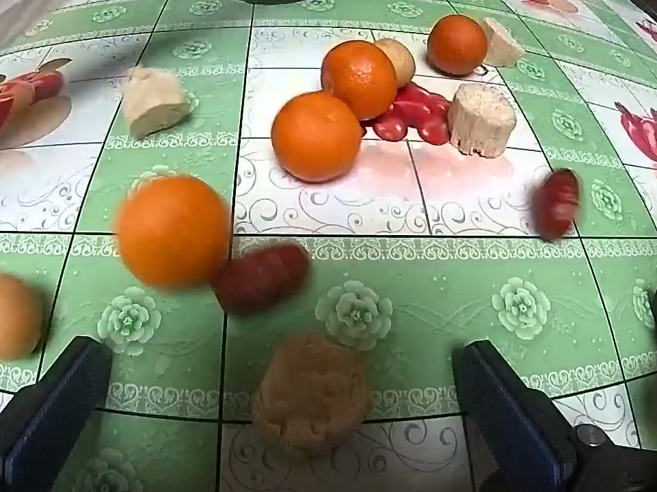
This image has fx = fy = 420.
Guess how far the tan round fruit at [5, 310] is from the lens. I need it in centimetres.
approx. 9.8 cm
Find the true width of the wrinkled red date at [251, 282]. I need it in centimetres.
approx. 1.6 cm
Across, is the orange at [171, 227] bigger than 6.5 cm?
no
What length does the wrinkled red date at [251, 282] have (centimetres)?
approx. 2.8 cm
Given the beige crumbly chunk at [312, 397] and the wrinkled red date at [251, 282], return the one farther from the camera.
the wrinkled red date
